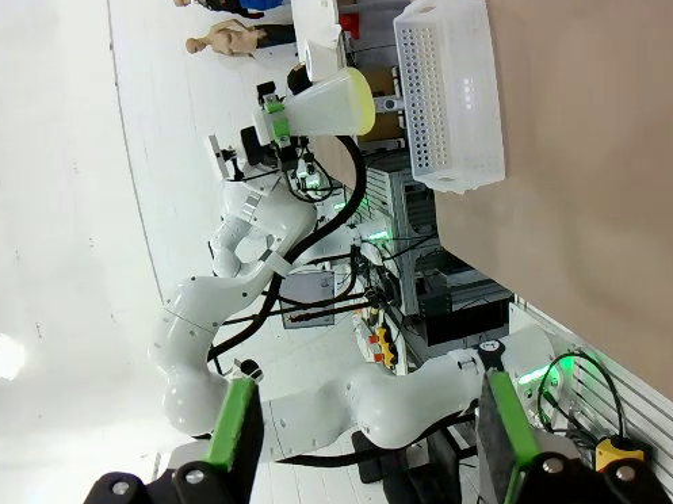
Question: Can you tell me whether pixel (104, 212) or pixel (398, 427) is closer to the camera?
a: pixel (104, 212) b: pixel (398, 427)
Answer: b

Question: Quick one: pixel (530, 363) nearer the lens than pixel (25, 133)?
a: No b: Yes
Answer: b

Question: Is it pixel (639, 33) or pixel (383, 41) that's farther from the camera?
a: pixel (639, 33) b: pixel (383, 41)
Answer: b

Question: Tell me the distance between the camera and pixel (171, 231).
a: 8.39 m b: 5.91 m c: 11.93 m d: 4.16 m
Answer: d

Question: need distance pixel (171, 231) to pixel (639, 33)
a: 2.05 m b: 17.40 m c: 4.18 m d: 8.53 m
Answer: c

